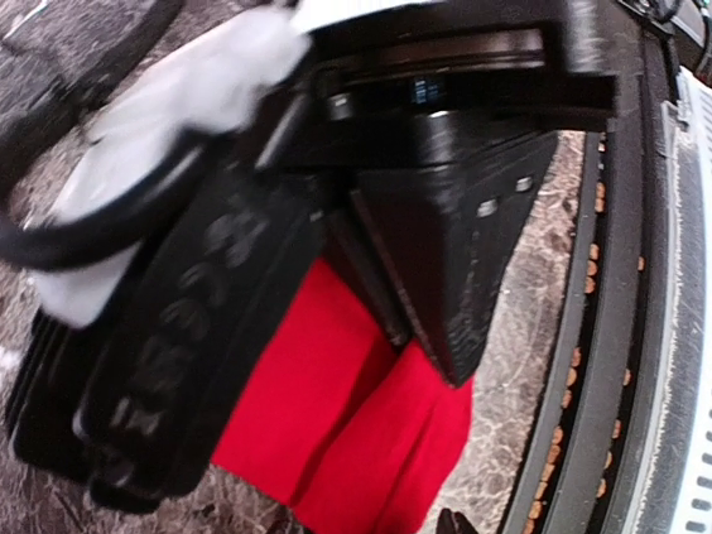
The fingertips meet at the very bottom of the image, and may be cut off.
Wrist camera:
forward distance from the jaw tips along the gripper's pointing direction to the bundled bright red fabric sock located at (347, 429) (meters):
0.038
